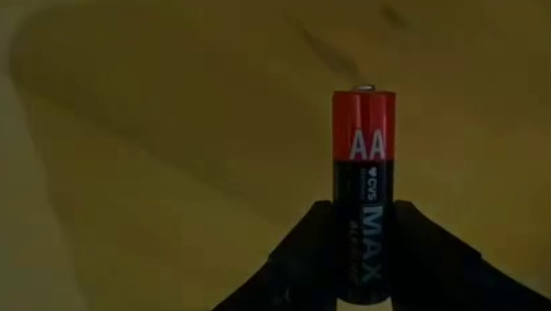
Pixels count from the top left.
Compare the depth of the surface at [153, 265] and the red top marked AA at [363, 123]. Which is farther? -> the surface at [153, 265]
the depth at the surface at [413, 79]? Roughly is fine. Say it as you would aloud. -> one hundred thirty millimetres
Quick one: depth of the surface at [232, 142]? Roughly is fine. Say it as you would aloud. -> one hundred thirty-four millimetres
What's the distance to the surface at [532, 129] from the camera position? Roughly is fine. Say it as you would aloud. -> one hundred thirty-seven millimetres
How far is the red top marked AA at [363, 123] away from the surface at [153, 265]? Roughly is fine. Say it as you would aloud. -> ninety millimetres
